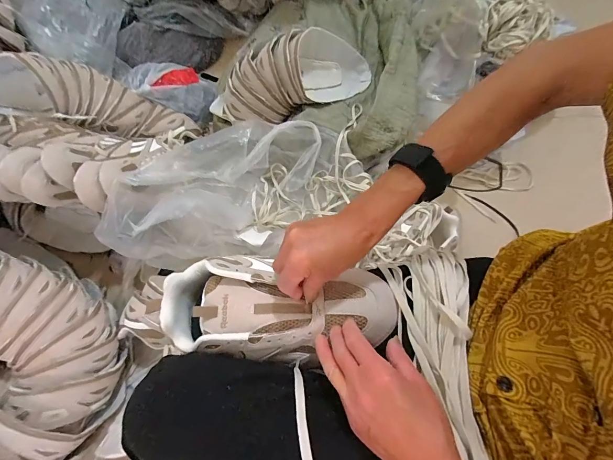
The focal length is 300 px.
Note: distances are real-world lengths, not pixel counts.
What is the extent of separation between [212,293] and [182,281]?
60mm

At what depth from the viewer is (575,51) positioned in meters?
0.238

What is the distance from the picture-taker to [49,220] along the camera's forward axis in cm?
74.4

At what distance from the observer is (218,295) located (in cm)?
32.1

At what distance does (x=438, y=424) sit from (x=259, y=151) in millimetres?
597

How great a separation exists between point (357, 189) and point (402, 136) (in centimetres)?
15.7

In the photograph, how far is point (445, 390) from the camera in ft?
0.950

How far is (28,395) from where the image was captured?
47.7 cm

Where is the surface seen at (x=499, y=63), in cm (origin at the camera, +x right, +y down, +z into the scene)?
(46.6, -40.3, 73.6)

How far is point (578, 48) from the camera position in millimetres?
237

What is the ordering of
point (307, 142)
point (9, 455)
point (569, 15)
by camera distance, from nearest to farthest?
point (9, 455)
point (307, 142)
point (569, 15)

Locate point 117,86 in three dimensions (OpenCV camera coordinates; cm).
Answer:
(-46.2, -35.1, 74.3)

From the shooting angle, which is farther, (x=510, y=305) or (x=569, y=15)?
(x=569, y=15)

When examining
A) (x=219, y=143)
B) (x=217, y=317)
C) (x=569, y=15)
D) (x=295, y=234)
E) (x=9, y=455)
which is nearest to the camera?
(x=295, y=234)

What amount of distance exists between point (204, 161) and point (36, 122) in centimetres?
32.2

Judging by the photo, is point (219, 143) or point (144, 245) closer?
point (144, 245)

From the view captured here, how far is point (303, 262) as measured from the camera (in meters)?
0.269

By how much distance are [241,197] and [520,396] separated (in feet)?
1.881

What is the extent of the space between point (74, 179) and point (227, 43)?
663 millimetres

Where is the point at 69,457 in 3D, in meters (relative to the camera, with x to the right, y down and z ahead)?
(-0.376, 0.361, 0.483)

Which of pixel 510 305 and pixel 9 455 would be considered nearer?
pixel 510 305

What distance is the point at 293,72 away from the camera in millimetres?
695

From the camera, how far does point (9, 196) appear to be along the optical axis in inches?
22.73
